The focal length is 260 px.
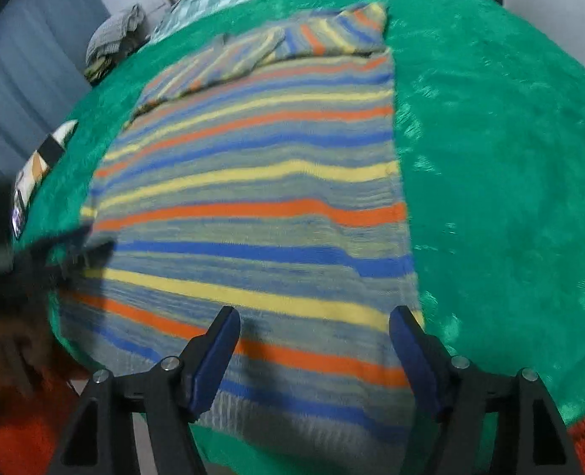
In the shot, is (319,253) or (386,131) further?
(386,131)

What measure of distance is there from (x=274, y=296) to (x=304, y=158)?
8.6cm

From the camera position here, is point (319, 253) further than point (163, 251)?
No

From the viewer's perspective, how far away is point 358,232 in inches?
5.09

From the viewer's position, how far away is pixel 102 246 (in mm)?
197

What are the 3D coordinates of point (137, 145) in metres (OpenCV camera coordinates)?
(-0.189, -0.111, 0.261)

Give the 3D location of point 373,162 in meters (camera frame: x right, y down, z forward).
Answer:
(0.047, -0.045, 0.145)

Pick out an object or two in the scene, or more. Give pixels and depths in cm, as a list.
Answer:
- hem (309, 413): 10.2 cm

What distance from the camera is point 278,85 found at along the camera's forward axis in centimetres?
21.4

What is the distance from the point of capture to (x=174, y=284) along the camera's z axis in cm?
15.2

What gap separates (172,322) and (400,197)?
15.1 centimetres

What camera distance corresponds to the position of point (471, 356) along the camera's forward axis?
88 millimetres

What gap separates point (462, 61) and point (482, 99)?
0.071 meters

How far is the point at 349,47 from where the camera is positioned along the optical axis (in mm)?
221

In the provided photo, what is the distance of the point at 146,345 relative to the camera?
142 mm

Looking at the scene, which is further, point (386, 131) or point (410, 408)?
point (386, 131)

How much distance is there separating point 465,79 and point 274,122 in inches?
6.78

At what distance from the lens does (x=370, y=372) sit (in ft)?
0.331
